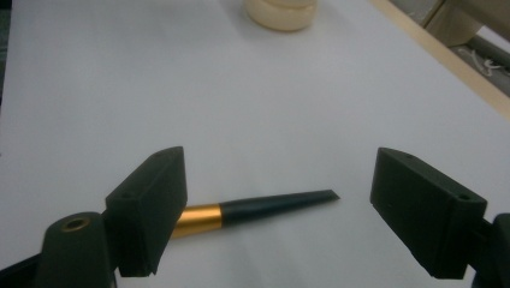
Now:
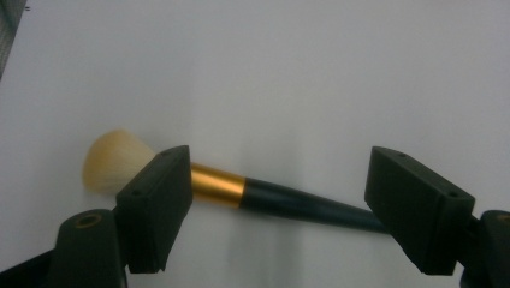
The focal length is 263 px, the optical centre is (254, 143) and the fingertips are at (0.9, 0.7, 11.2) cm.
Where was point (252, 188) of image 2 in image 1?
[227, 207]
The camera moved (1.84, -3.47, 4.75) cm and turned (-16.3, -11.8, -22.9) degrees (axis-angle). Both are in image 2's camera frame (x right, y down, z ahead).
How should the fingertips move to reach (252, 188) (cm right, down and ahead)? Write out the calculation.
Same point in image 1: (227, 207)
Lens distortion: small
Without the rotation = (227, 207) rotated by (16.3, 11.8, 22.9) degrees = (273, 128)
Disparity in y = 128 − 188 = -60 px
Pixels from centre = 128 − 143 = -15 px
Depth = (focal length × move down − pixels from centre × move ahead) ÷ disparity = (263 × (-3.47) − (-15) × 4.75) ÷ (-60) = (-912.61 − (-71.25)) ÷ (-60) = -841.36 ÷ (-60) = 14.0 cm
Right of the camera = (x − centre x) × depth ÷ focal length = (252 − 254) × 14.0 ÷ 263 = -0.1 cm
Down from the camera = (y − centre y) × depth ÷ focal length = (188 − 143) × 14.0 ÷ 263 = 2.4 cm
From the fingertips = (right, down, depth) − fingertips = (-0.1, 2.4, 14.0) − (0.9, 0.7, 11.2) = (-1.0, 1.7, 2.8) cm
Between the fingers? no
